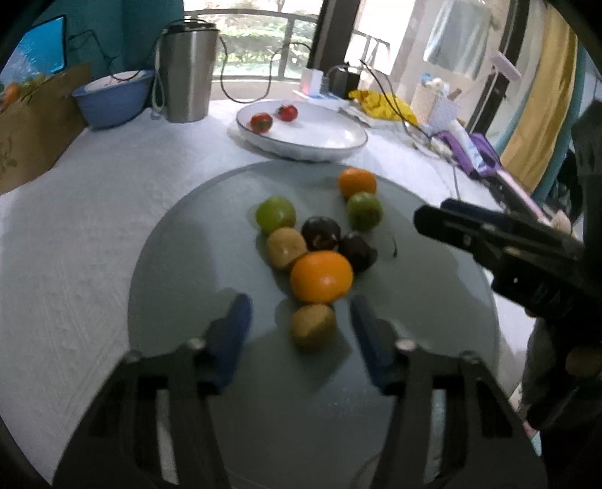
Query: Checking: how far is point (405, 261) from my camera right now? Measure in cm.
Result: Roughly 17.9 centimeters.
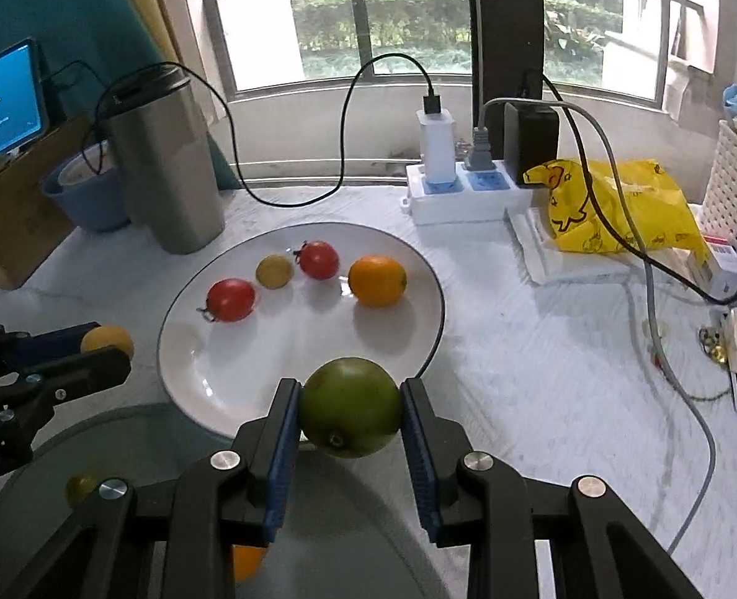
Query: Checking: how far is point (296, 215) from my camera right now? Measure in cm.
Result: Roughly 35.4 centimeters.
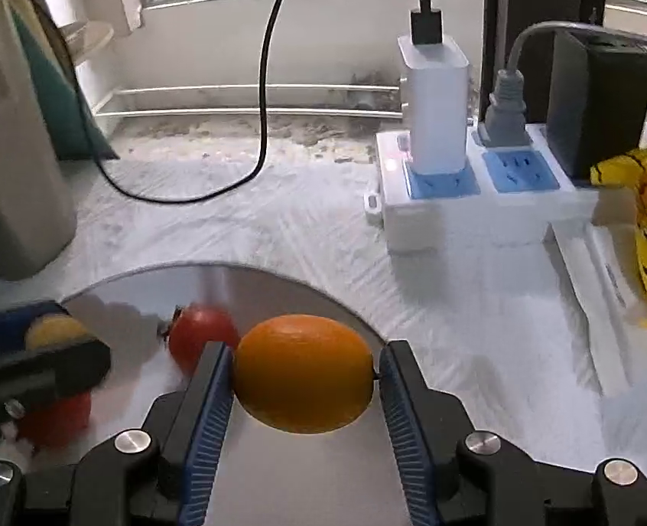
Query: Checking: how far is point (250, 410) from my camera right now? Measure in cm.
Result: Roughly 11.7 centimeters.
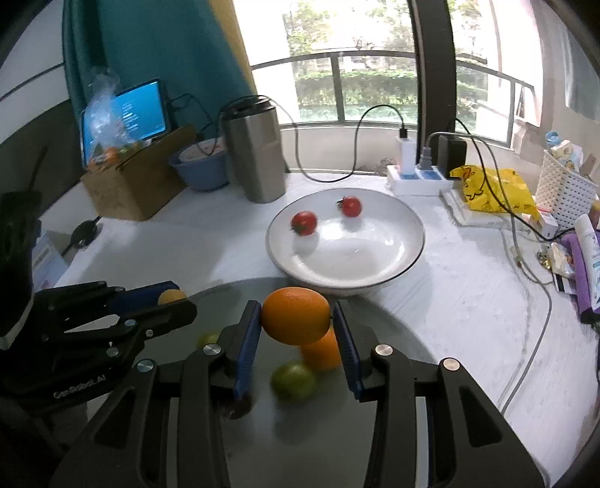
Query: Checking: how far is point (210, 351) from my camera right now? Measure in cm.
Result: Roughly 7.4 centimeters.
